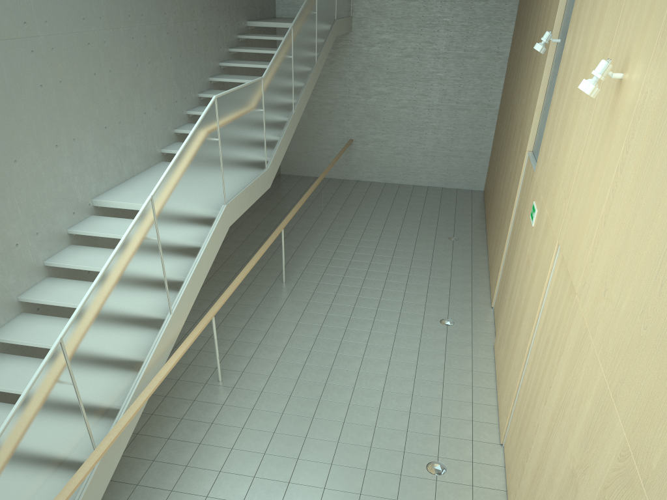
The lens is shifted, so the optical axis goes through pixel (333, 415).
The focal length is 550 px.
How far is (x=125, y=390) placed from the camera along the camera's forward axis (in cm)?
440

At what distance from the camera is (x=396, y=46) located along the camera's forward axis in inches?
436

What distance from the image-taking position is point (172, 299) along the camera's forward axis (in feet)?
16.3

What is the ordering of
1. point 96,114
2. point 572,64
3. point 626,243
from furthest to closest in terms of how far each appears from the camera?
point 96,114 > point 572,64 > point 626,243

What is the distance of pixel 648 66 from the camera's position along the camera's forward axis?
2713 millimetres

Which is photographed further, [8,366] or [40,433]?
[8,366]

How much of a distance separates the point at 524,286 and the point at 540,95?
2.53 m

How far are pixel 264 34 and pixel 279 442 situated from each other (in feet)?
26.8

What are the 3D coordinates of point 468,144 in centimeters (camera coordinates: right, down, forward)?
(289, -583, 1188)

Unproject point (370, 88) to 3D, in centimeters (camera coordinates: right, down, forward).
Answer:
(79, -687, 1160)

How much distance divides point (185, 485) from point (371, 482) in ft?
5.42

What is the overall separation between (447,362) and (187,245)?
3.23 metres

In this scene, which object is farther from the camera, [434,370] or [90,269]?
[434,370]

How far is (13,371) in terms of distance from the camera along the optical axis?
15.7 ft

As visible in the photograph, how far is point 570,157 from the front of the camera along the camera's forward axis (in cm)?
413

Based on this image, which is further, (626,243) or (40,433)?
(40,433)

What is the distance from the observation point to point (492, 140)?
11750 millimetres

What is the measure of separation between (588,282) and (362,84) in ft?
34.3

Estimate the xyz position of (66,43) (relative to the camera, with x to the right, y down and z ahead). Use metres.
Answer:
(-2.60, -3.63, 5.39)

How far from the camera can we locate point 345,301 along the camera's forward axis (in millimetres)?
7832

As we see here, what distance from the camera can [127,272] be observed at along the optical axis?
13.7 ft

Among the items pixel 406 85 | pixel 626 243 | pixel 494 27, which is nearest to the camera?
pixel 626 243

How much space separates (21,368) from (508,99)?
9.12 metres
